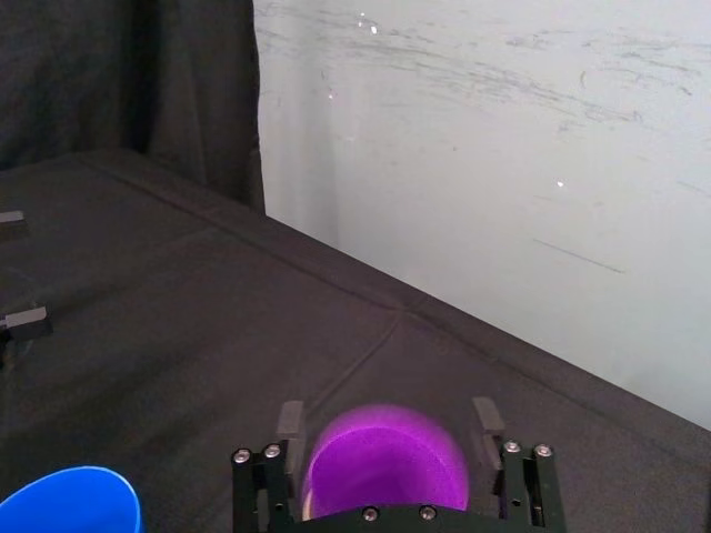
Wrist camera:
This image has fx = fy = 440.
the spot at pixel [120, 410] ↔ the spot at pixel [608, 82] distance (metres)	0.57
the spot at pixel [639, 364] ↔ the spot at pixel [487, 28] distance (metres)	0.49
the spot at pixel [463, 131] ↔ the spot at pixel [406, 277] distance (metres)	0.29
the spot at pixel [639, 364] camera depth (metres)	0.60
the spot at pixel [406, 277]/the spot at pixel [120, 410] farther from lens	spot at pixel [406, 277]
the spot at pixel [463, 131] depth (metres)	0.62
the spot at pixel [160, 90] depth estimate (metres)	0.73
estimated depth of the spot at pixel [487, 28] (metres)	0.54
